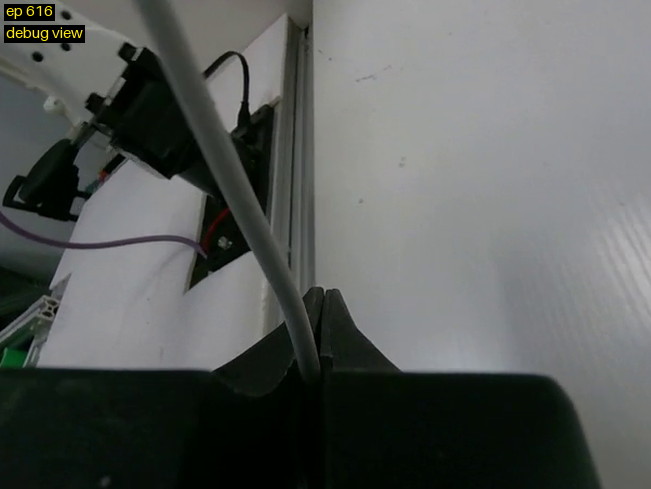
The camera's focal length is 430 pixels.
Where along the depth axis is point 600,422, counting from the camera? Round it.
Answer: 16 cm
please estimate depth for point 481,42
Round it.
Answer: 30 cm
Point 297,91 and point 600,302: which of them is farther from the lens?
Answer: point 297,91
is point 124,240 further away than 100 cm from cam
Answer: no
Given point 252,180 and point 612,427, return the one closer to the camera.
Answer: point 612,427
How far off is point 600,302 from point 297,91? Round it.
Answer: 40 cm
